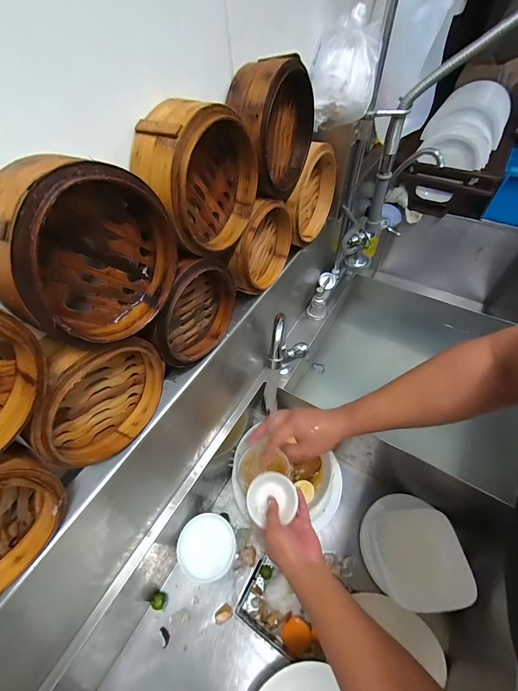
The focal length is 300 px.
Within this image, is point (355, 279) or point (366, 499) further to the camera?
point (355, 279)

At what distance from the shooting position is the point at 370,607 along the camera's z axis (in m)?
0.55

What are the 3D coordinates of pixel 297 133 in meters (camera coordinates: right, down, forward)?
(0.056, -0.310, 0.434)

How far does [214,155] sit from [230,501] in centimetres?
68.1

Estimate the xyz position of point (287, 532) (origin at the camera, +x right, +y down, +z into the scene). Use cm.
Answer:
(4.6, 30.4, 48.2)

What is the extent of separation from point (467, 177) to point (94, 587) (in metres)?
1.38

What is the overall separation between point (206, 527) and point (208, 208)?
0.57m

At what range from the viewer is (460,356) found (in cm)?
39.8

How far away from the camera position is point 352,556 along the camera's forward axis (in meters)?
0.62

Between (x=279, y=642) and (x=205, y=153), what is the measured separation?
840 millimetres

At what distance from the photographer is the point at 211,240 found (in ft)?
1.24

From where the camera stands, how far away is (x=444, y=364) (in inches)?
16.14

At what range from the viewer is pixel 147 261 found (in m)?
0.30

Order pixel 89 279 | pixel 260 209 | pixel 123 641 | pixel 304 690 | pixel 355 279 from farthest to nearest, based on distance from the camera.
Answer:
pixel 355 279
pixel 123 641
pixel 304 690
pixel 260 209
pixel 89 279

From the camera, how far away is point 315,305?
74.4 centimetres

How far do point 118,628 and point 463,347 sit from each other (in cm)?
74.3

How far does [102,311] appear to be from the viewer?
0.28m

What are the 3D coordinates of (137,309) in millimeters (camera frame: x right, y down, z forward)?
(-126, -37, 307)

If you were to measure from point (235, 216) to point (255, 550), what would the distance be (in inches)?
25.65

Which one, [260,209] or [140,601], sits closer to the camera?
[260,209]

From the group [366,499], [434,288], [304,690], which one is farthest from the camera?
[434,288]

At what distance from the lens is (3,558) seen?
0.928 ft
